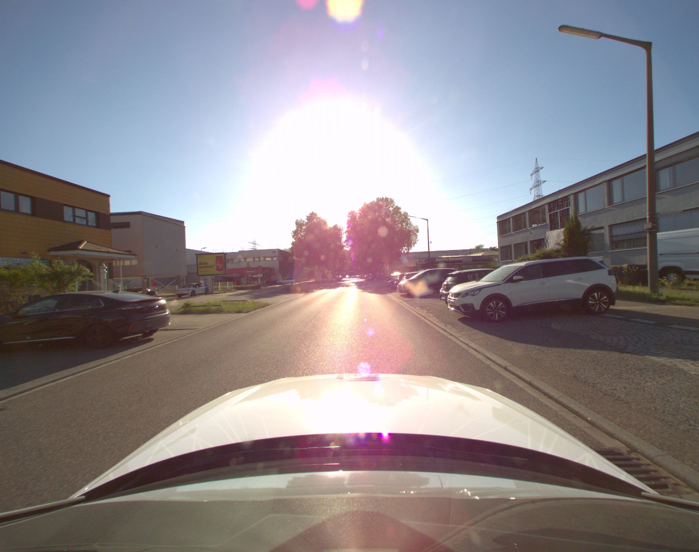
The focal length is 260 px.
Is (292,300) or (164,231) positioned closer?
(292,300)

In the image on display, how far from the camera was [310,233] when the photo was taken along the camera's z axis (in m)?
69.7

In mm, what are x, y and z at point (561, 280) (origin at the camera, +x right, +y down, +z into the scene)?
(5843, 158, 7389)

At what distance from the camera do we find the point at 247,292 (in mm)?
33148

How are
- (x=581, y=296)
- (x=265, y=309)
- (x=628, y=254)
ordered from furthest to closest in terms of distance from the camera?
(x=628, y=254), (x=265, y=309), (x=581, y=296)

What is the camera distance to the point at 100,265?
67.6 feet

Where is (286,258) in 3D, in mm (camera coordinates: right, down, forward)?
(-18952, -4379, 72693)

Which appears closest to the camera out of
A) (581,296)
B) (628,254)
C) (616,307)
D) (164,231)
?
(581,296)

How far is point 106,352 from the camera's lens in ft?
20.9

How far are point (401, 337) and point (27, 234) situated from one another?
2381cm

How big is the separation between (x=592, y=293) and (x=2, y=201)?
32495 mm

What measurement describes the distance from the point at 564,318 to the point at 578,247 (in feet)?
43.7

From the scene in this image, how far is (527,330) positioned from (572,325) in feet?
3.91

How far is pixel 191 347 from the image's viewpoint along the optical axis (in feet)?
21.0

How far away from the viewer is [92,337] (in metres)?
6.62

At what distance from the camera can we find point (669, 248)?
11996 mm

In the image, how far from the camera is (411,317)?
9494mm

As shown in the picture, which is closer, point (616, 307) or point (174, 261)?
point (616, 307)

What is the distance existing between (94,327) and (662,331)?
42.9 ft

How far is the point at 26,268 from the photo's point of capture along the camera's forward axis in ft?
52.1

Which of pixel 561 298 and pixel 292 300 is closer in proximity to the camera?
pixel 561 298

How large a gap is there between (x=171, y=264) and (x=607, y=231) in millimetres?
43893

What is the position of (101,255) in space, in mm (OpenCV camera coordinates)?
(-18220, -1328, 18848)
